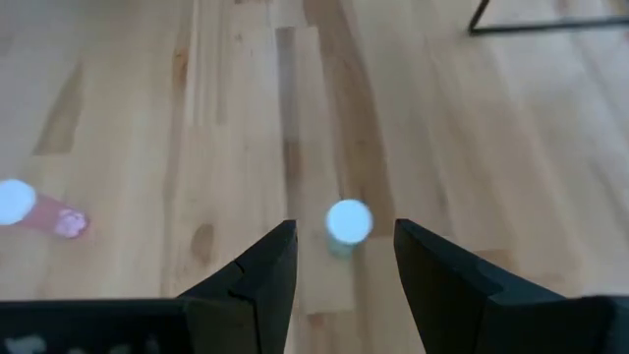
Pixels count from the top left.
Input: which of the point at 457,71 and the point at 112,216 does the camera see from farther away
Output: Comparing the point at 457,71 with the point at 112,216, the object at greater depth is the point at 457,71.
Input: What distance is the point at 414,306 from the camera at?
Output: The point at 414,306 has a depth from the camera of 9.0 centimetres.
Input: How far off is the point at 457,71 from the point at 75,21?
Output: The actual distance between the point at 75,21 and the point at 457,71 is close to 40.1 centimetres.
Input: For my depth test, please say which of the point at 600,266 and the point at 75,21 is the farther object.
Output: Seen from the camera, of the point at 600,266 and the point at 75,21 the further one is the point at 75,21.
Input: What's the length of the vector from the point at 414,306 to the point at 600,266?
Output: Measured point to point, the point at 414,306 and the point at 600,266 are 24.9 centimetres apart.
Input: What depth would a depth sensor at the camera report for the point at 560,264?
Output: The distance between the camera and the point at 560,264 comes out to 24.5 centimetres.
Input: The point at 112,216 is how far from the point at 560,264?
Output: Straight-line distance, the point at 560,264 to the point at 112,216: 35.4 centimetres.
